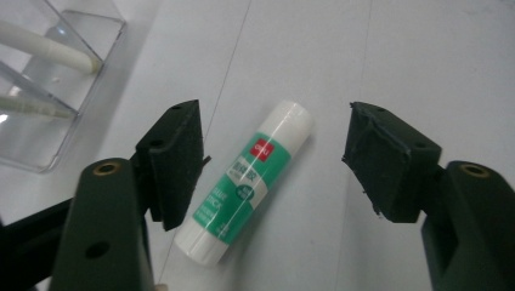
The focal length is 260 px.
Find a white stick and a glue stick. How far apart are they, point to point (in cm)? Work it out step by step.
White stick: at (18, 39), depth ≈ 13.1 cm
Glue stick: at (208, 233), depth ≈ 12.5 cm
Difference across the image ≈ 13.5 cm
Depth difference = 13.1 - 12.5 = 0.6 cm
Distance = sqrt(difference across the image^2 + depth difference^2) = sqrt(13.5^2 + 0.6^2) = 13.5 cm
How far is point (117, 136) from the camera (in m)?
0.171
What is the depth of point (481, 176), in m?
0.072
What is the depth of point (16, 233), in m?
0.064
